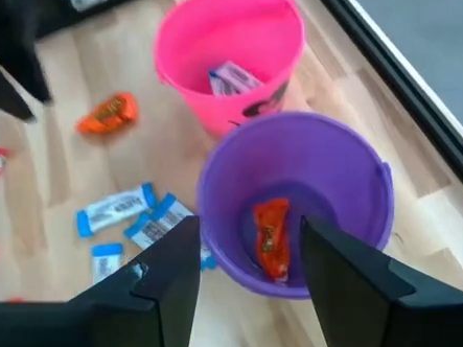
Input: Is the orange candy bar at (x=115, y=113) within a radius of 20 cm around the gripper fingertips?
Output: no
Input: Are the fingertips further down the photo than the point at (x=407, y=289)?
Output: No.
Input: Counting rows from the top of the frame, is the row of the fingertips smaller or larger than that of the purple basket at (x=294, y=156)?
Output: The row number is larger for the fingertips.
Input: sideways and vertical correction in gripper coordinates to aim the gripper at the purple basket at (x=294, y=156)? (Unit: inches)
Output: Move the gripper 2.2 in right and 1.7 in down.
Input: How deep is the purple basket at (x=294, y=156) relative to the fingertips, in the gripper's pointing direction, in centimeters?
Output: That'd be 22.5 cm.
